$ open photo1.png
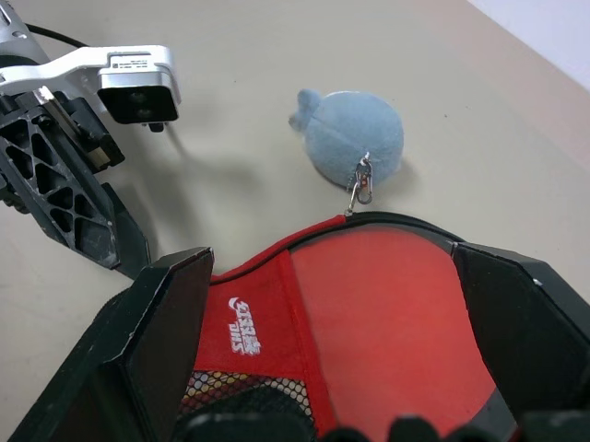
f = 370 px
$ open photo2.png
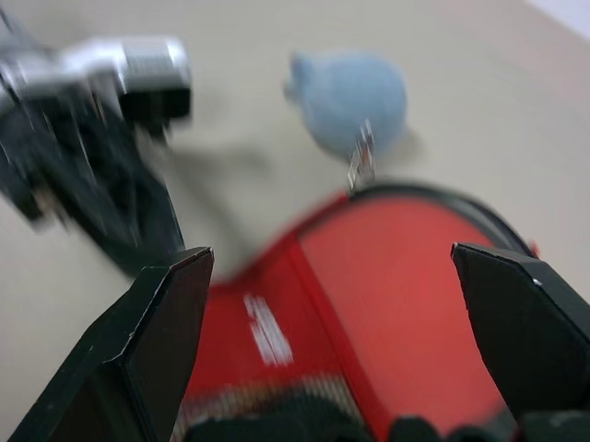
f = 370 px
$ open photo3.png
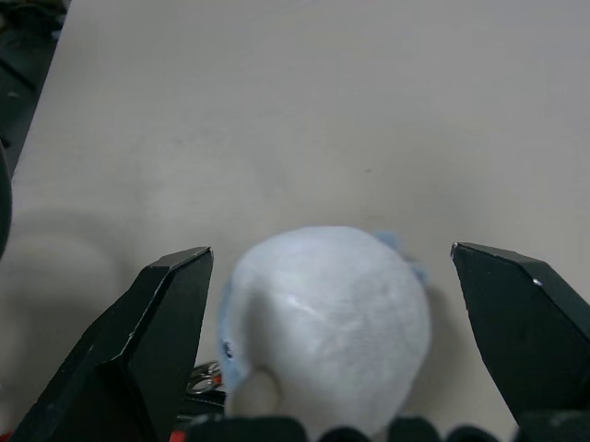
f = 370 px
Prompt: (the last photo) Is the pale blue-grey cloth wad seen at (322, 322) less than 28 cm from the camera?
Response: yep

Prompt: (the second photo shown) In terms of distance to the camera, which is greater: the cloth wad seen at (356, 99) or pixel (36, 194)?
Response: The cloth wad seen at (356, 99) is deeper.

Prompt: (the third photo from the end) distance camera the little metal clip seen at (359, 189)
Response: About 25.9 cm from the camera.

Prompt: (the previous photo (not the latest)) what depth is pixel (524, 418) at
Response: Somewhere near 5.0 cm.

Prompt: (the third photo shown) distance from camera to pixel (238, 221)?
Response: Approximately 19.4 cm.

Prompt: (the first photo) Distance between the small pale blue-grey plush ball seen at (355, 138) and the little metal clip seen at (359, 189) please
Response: Roughly 3.7 cm.

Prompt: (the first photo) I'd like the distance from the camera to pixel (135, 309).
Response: It's roughly 6.6 cm from the lens.

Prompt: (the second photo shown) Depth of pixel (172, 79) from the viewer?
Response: It's roughly 18.6 cm from the lens.

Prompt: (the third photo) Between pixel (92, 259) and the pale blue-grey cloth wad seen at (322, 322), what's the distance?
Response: Looks like 13.3 cm.

